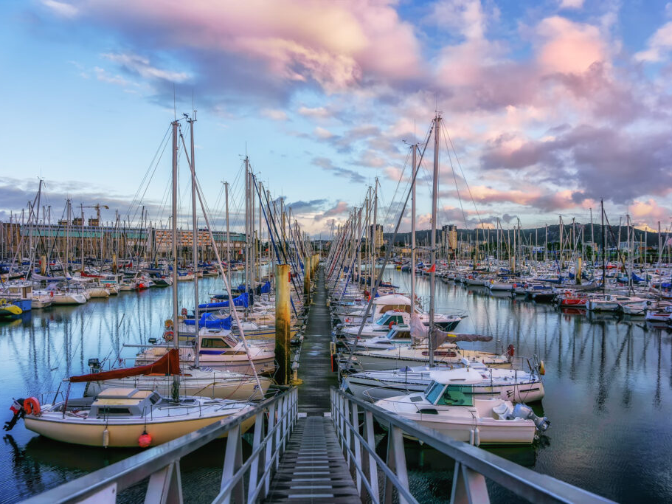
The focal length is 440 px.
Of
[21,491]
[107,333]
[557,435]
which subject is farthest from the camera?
[107,333]

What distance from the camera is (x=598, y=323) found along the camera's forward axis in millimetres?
41704

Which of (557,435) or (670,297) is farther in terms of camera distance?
(670,297)

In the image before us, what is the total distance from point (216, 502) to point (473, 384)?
13651mm

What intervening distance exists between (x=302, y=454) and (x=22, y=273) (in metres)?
68.5

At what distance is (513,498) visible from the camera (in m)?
13.1

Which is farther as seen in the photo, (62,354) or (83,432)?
(62,354)

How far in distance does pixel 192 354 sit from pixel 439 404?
11.2 m

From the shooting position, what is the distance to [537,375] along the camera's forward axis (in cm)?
1887

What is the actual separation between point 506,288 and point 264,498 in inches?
2702

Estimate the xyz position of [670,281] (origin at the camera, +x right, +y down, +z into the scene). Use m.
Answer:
(44.53, 3.95, 60.33)

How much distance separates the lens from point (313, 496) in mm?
5321

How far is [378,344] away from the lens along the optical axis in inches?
906

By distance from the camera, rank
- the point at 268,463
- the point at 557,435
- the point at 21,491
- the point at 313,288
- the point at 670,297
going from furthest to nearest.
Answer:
1. the point at 313,288
2. the point at 670,297
3. the point at 557,435
4. the point at 21,491
5. the point at 268,463

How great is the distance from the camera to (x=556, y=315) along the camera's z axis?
46437 millimetres

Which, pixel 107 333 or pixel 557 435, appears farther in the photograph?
pixel 107 333

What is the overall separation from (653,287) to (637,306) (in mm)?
12281

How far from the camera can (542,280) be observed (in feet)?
221

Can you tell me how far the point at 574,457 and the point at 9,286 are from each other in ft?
176

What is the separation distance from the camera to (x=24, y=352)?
28362 millimetres

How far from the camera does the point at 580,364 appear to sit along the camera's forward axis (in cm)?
2757

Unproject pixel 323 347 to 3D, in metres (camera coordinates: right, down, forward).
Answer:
(-0.77, 5.72, 26.30)

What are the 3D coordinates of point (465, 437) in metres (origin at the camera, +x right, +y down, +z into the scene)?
(4.14, 5.92, 14.25)
